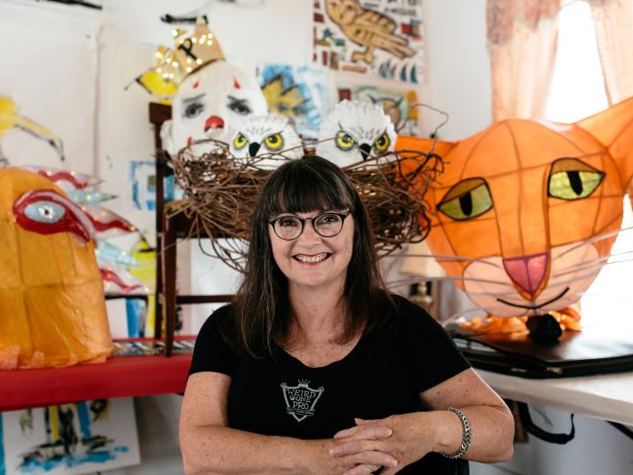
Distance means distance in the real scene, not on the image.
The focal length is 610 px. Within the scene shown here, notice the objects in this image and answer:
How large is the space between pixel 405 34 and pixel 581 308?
1196 millimetres

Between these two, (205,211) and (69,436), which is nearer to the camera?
(205,211)

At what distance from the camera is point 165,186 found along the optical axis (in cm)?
180

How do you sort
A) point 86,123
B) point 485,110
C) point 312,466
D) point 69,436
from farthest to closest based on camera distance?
1. point 485,110
2. point 86,123
3. point 69,436
4. point 312,466

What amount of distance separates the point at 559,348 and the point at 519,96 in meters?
0.91

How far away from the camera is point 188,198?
1.12 metres

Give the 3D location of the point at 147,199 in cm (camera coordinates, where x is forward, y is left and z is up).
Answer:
(178, 49, 11)

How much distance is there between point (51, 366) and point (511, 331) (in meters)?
0.93

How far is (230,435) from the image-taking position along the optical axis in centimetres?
82

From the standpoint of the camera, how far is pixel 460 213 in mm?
1178

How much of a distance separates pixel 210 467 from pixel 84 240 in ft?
1.90

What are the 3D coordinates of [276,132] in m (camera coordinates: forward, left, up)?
(1.02, 0.07, 0.18)

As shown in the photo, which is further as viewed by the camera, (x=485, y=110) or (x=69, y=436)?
(x=485, y=110)

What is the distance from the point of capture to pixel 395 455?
0.77m

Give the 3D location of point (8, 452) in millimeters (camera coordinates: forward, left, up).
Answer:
(1285, 652, -454)

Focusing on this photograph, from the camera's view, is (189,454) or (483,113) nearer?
(189,454)

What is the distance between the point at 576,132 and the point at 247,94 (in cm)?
66

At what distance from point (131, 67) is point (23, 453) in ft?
3.51

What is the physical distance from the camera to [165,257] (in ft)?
4.07

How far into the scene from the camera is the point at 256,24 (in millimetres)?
1969

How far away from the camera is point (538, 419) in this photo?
1637 mm

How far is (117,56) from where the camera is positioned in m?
1.75

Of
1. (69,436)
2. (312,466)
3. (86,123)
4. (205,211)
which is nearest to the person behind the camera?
(312,466)
